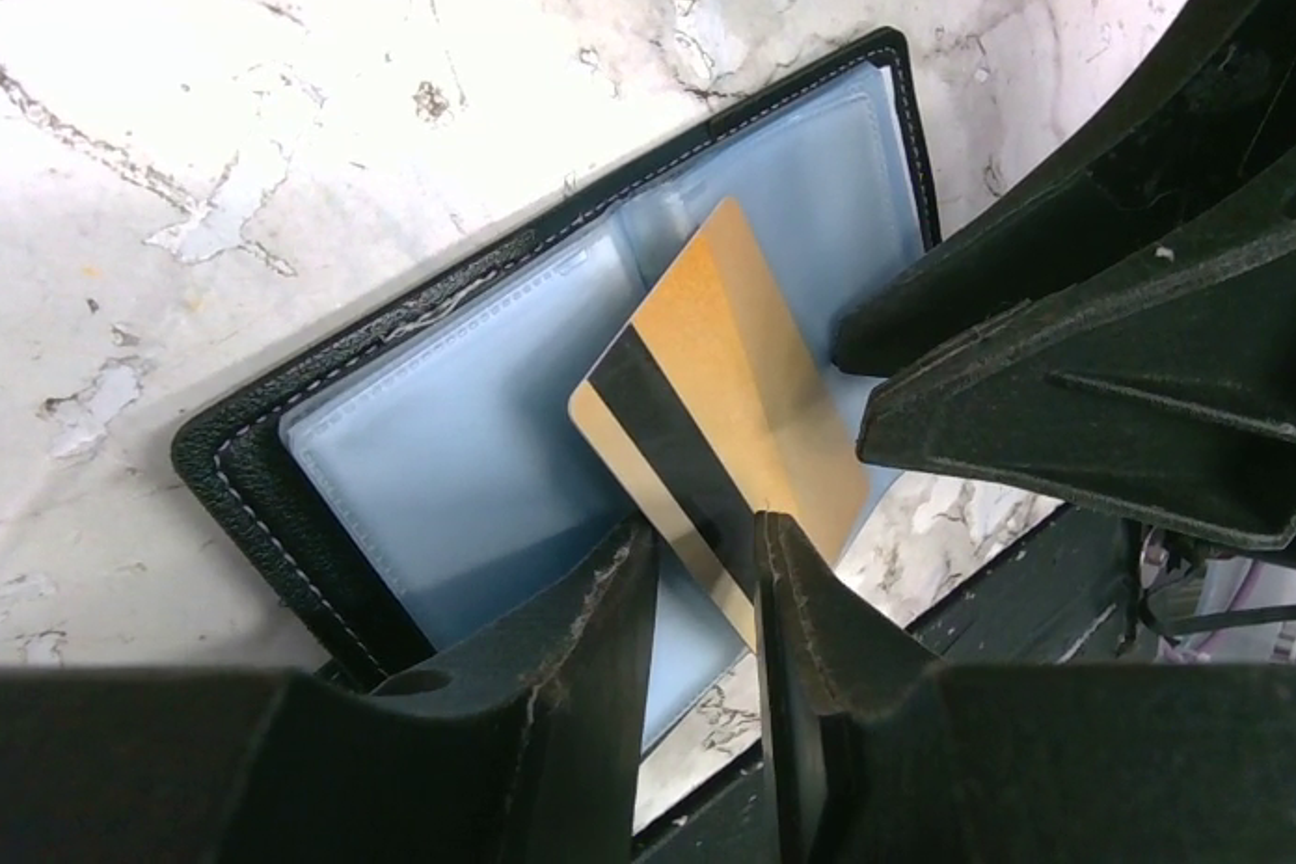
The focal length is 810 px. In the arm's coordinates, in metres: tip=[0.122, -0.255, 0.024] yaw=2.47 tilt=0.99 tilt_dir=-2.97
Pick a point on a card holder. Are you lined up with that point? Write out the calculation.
Card holder: pixel (539, 295)
Where the gripper would land if it went straight down: (704, 527)
Offset right in the image: about -0.027 m
Offset up in the image: about 0.042 m
Image right, in the arm's axes = (cos(yaw), sin(yaw)) = (cos(2.47), sin(2.47)) = (-0.783, 0.622)
Image up, in the arm's axes = (-sin(yaw), cos(yaw)) = (-0.622, -0.783)
Move = offset right * image right + offset up * image up = -0.027 * (-0.783, 0.622) + 0.042 * (-0.622, -0.783) = (-0.005, -0.050) m
Target = tip + move = (0.122, -0.255) + (-0.005, -0.050) = (0.117, -0.305) m
Distance to move = sqrt((-0.005)^2 + (-0.050)^2) = 0.050 m
Lined up (within 0.02 m)? 0.050 >= 0.02, so no
